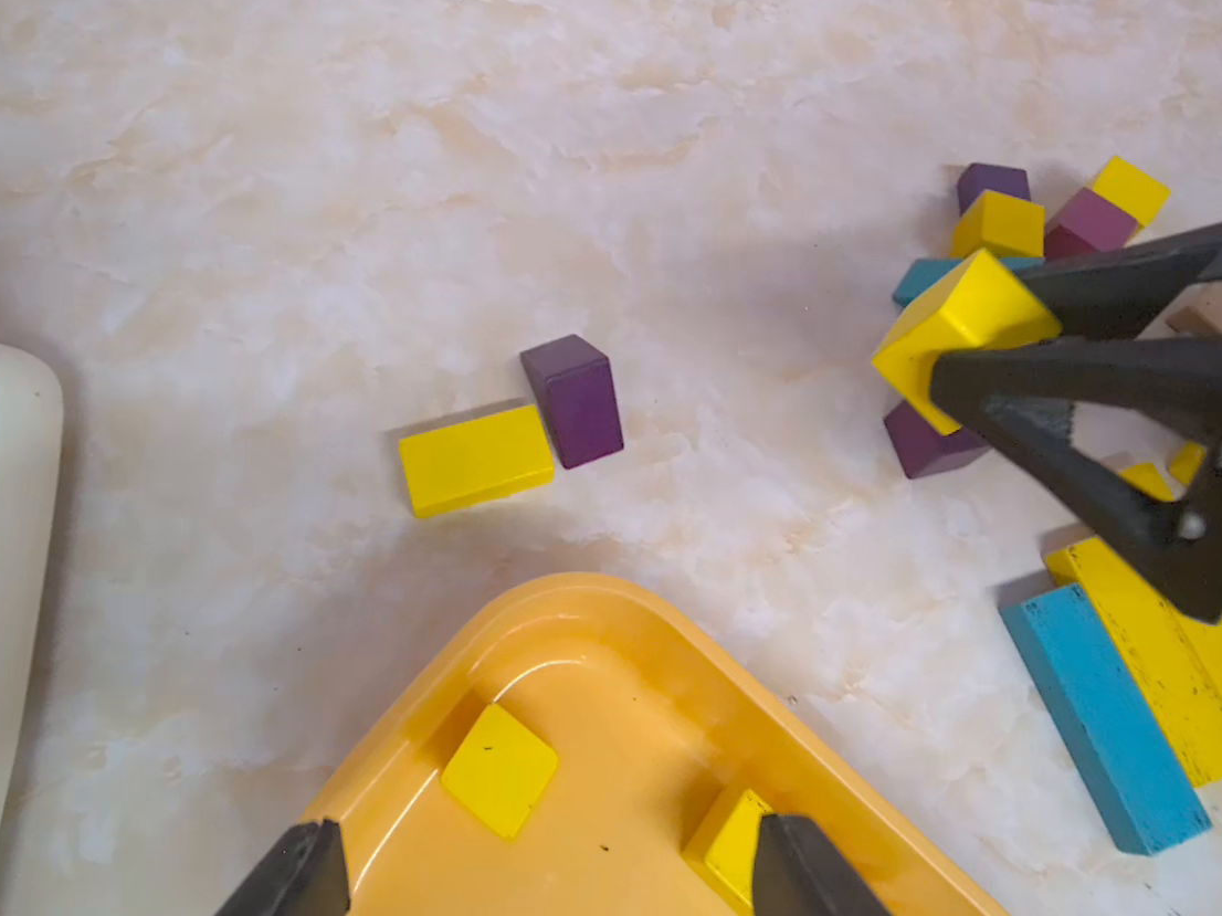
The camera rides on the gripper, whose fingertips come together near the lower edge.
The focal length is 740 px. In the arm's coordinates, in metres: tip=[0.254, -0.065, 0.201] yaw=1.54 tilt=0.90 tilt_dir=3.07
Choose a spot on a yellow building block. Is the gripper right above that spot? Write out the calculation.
Yellow building block: pixel (502, 766)
Going straight down, the gripper lands at: (525, 832)
Gap right in the picture ~ -0.008 m
Gap up in the picture ~ 0.018 m
Picture right, in the arm's axes = (cos(yaw), sin(yaw)) = (cos(1.54), sin(1.54)) = (0.031, 1.000)
Picture up, in the arm's axes = (-sin(yaw), cos(yaw)) = (-1.000, 0.031)
Move = gap right * picture right + gap up * picture up = -0.008 * (0.031, 1.000) + 0.018 * (-1.000, 0.031) = (-0.018, -0.007) m
Goal = tip + move = (0.254, -0.065) + (-0.018, -0.007) = (0.236, -0.072) m
Distance to move = sqrt((-0.018)**2 + (-0.007)**2) = 0.019 m
Lined up (within 0.02 m)? 0.019 < 0.02, so yes
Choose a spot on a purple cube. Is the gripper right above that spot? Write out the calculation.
Purple cube: pixel (568, 370)
Going straight down, the gripper lands at: (525, 832)
Gap right in the picture ~ 0.018 m
Gap up in the picture ~ 0.160 m
Picture right, in the arm's axes = (cos(yaw), sin(yaw)) = (cos(1.54), sin(1.54)) = (0.031, 1.000)
Picture up, in the arm's axes = (-sin(yaw), cos(yaw)) = (-1.000, 0.031)
Move = gap right * picture right + gap up * picture up = 0.018 * (0.031, 1.000) + 0.160 * (-1.000, 0.031) = (-0.159, 0.023) m
Goal = tip + move = (0.254, -0.065) + (-0.159, 0.023) = (0.095, -0.042) m
Distance to move = sqrt((-0.159)**2 + 0.023**2) = 0.161 m
Lined up (within 0.02 m)? 0.161 >= 0.02, so no
